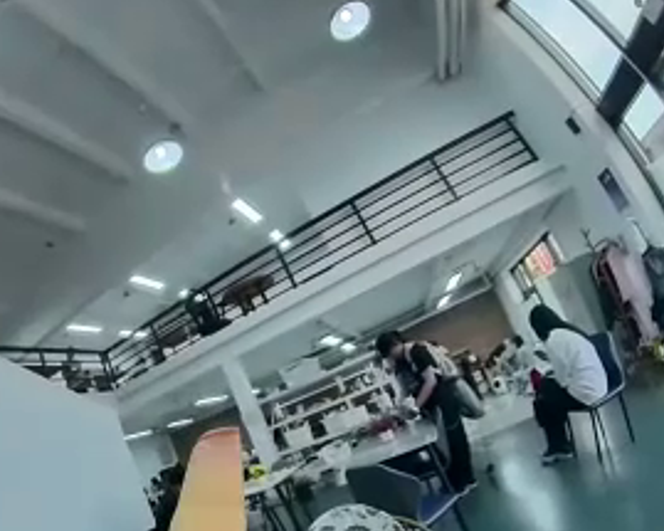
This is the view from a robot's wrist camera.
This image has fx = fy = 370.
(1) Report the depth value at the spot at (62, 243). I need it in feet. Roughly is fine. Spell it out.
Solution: nineteen feet
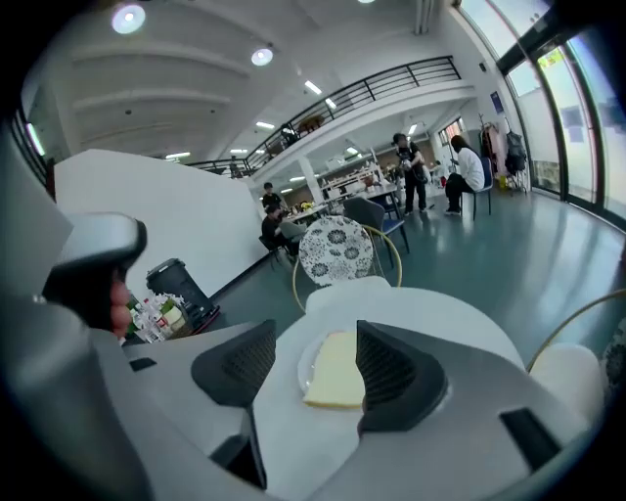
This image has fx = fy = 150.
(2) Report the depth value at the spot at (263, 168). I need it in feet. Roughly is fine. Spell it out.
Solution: fifteen feet
